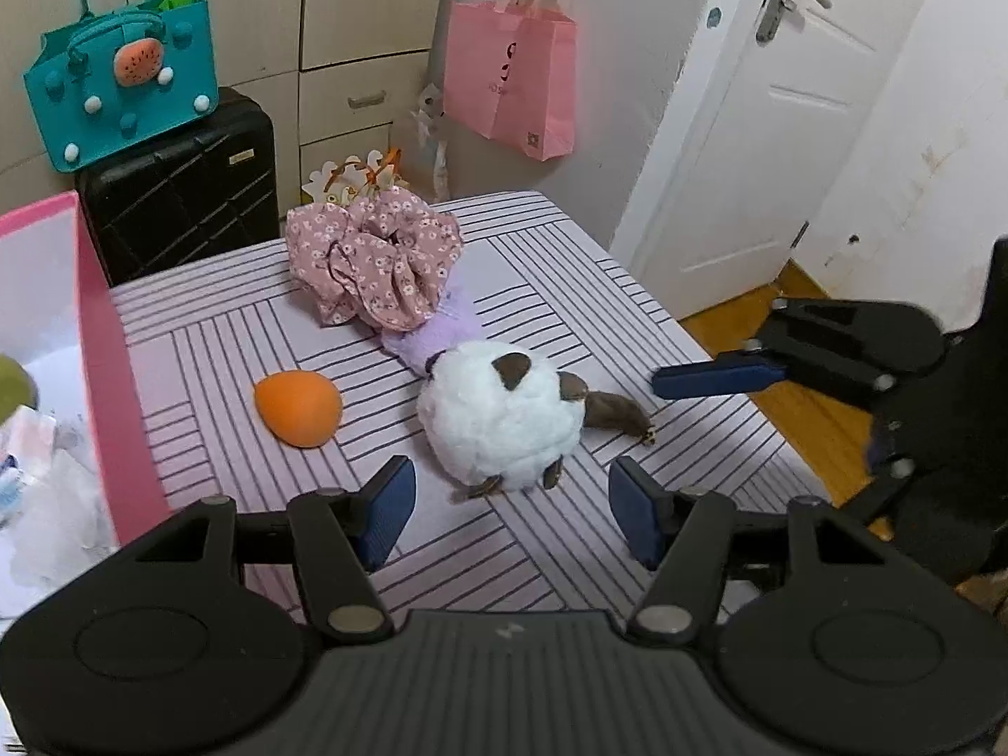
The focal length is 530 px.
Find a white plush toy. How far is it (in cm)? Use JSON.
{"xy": [502, 419], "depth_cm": 23.6}
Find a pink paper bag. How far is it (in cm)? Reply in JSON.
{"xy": [509, 51], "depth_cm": 86.1}
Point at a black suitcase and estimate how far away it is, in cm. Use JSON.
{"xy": [189, 193], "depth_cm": 71.9}
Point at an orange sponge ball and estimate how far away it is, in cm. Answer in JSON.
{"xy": [298, 403], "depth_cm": 24.8}
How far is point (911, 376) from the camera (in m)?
0.162
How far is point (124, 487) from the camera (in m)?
0.146
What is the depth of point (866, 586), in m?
0.056
